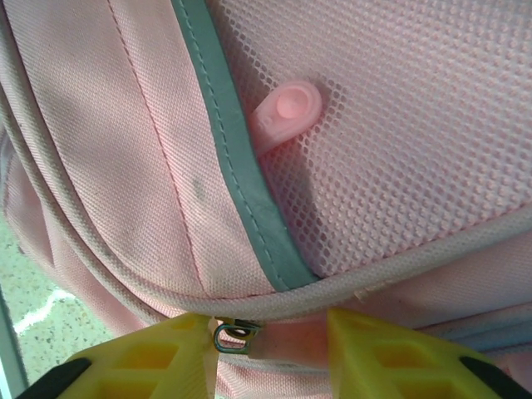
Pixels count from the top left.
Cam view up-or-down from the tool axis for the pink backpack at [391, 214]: Up.
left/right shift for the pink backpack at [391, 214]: Right: 2.4 centimeters.
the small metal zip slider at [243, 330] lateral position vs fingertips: Left: 0.8 centimeters.
